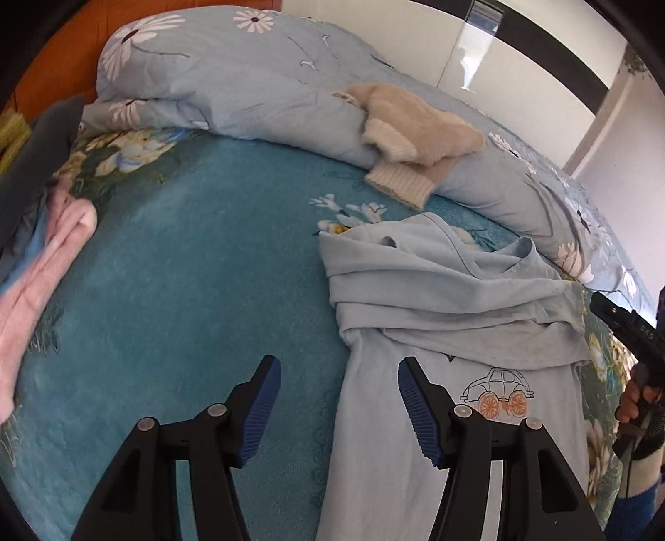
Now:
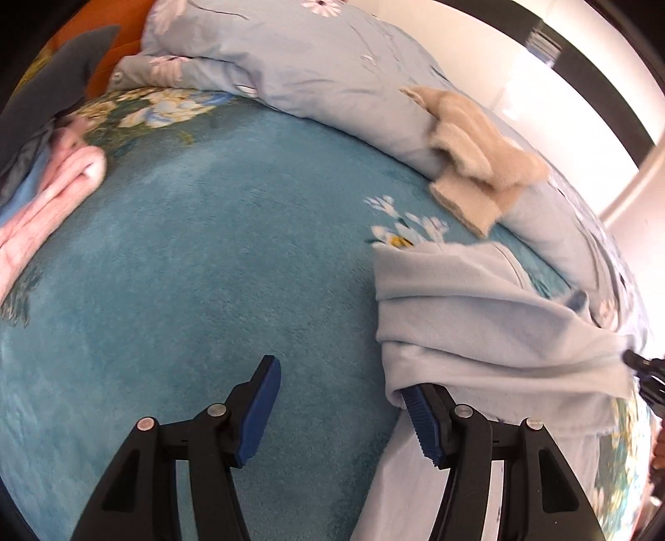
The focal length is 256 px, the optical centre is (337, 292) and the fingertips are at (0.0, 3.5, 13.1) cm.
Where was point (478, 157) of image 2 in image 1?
[402, 143]
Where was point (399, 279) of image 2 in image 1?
[338, 259]
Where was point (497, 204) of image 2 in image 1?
[429, 179]
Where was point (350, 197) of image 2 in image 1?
[297, 202]
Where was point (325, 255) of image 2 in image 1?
[282, 251]
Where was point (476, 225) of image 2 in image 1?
[411, 201]
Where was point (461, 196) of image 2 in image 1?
[394, 179]
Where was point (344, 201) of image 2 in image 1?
[293, 206]
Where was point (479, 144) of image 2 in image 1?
[402, 131]
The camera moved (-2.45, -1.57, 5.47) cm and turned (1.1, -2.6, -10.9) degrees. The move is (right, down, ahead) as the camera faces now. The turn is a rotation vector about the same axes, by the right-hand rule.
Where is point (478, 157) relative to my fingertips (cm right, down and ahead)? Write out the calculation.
Match in image 1: (402, 143)
Lens distortion: too large to triangulate
Depth by eye ~ 21.4 cm
Right of the camera ~ 15.0 cm
Down from the camera ~ -14.3 cm
From the fingertips = (right, down, depth) - fingertips = (15.0, -14.3, 21.4) - (0.0, 3.5, 13.1) = (15.0, -17.8, 8.3) cm
Would closing now pinch that exact spot? no
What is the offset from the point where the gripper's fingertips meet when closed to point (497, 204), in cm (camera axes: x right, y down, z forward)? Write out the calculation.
Match in image 1: (429, 179)
Lens distortion: too large to triangulate
Depth by eye ~ 24.4 cm
Right of the camera ~ 18.6 cm
Down from the camera ~ -10.2 cm
From the fingertips = (right, down, depth) - fingertips = (18.6, -10.2, 24.4) - (0.0, 3.5, 13.1) = (18.6, -13.7, 11.3) cm
Would closing now pinch that exact spot? no
